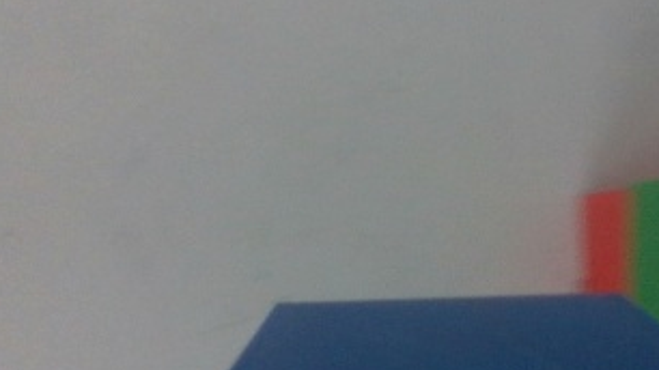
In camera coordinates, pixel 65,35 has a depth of 315 mm.
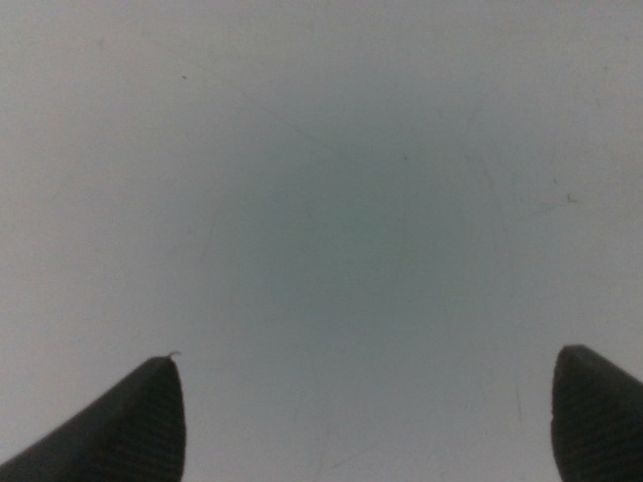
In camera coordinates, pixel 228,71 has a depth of 284 mm.
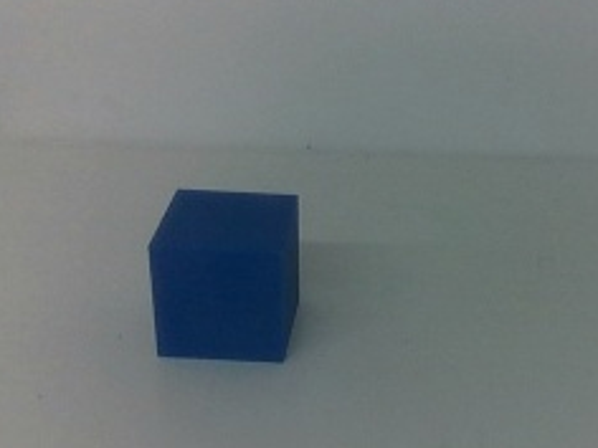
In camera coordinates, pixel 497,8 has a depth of 600 mm.
